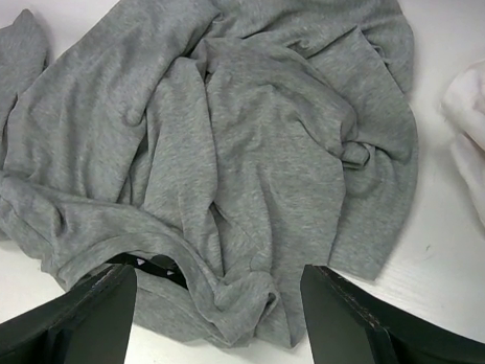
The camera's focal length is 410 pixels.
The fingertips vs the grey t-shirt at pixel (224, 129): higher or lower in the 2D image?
Lower.
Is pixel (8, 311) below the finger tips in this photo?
Yep.
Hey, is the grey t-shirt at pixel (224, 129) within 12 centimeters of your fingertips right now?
Nope.
